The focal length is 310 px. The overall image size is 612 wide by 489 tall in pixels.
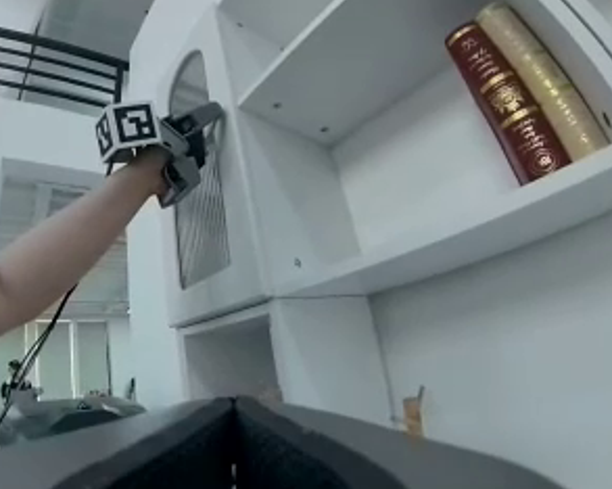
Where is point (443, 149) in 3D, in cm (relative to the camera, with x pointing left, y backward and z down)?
(-22.8, -50.2, -15.2)

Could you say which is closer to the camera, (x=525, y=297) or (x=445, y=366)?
(x=525, y=297)

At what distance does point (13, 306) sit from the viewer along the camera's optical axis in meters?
0.27

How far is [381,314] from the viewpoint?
0.54 meters

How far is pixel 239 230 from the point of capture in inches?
16.98

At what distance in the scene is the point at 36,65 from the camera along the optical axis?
5.668 feet

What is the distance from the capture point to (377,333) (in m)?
0.54

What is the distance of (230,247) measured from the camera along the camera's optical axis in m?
0.44

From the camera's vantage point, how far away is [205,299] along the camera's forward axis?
48.2cm

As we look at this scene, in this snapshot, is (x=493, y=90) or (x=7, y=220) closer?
(x=493, y=90)

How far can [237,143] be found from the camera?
455mm

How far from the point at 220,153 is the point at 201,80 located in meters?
0.24

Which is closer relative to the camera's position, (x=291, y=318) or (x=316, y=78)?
(x=291, y=318)

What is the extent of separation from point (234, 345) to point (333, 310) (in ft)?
0.87

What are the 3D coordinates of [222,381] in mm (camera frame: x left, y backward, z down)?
(156, -571, 271)

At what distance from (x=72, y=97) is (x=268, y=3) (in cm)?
218.6

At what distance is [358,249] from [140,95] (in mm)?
1886

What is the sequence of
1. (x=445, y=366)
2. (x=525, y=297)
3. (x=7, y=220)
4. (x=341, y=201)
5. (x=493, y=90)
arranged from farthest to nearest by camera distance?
(x=7, y=220)
(x=341, y=201)
(x=445, y=366)
(x=525, y=297)
(x=493, y=90)

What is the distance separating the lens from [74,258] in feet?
1.07

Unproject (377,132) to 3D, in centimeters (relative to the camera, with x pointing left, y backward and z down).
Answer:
(-13.8, -58.7, -20.9)

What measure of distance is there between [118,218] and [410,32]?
500 millimetres

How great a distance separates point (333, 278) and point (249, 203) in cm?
16.0

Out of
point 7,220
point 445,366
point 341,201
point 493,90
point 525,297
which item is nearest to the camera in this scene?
point 493,90
